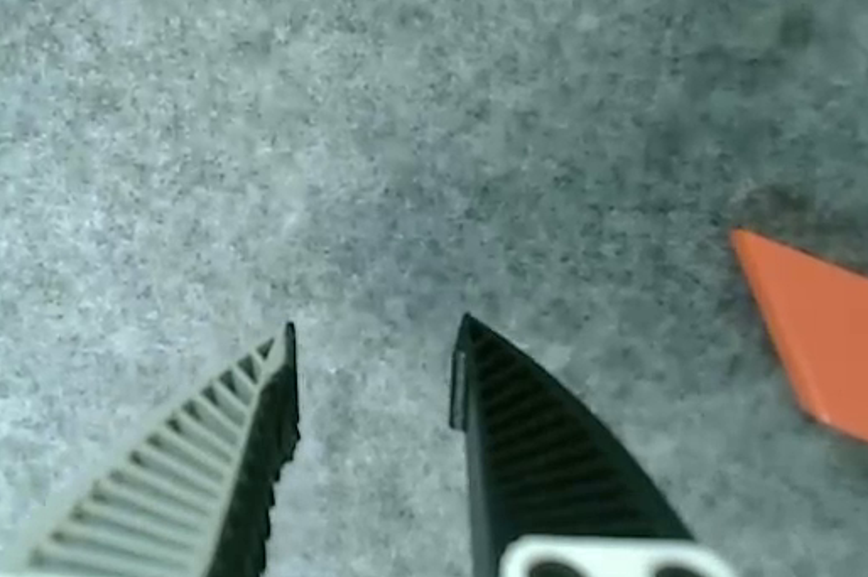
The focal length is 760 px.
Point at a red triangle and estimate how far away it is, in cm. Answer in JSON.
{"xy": [846, 333], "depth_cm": 12.6}
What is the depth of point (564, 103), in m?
0.14
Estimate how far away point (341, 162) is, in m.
0.14
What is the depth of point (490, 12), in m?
0.14
